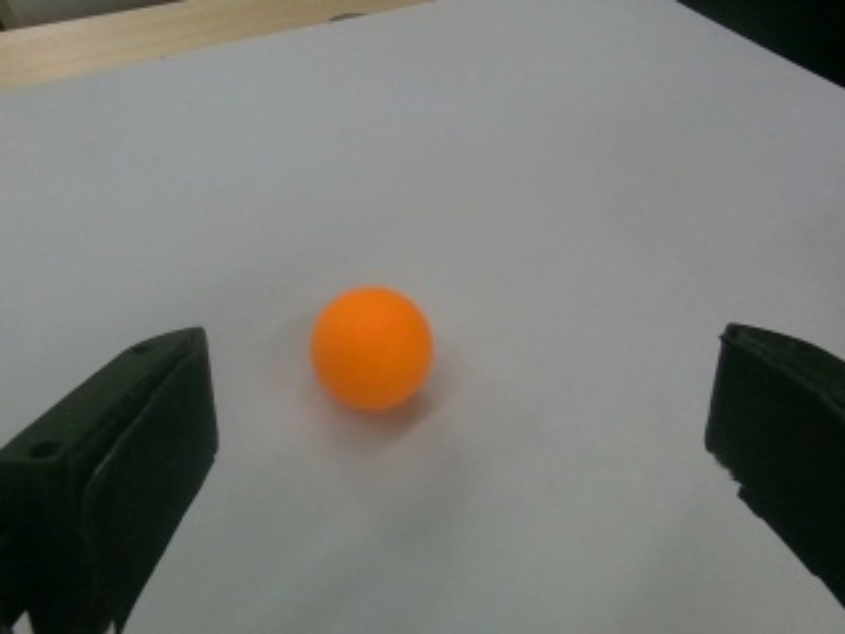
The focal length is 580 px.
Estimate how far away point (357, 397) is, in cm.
17.9
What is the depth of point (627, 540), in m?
0.182
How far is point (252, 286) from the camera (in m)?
0.225
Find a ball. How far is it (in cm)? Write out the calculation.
Pixel: (371, 347)
Endpoints: (371, 286), (371, 413)
Apparent size = 413 − 286 = 127 px
Real size ≈ 4.0 cm
Depth = focal length × real size ÷ apparent size = 580 × 4.0 ÷ 127 = 18.3 cm
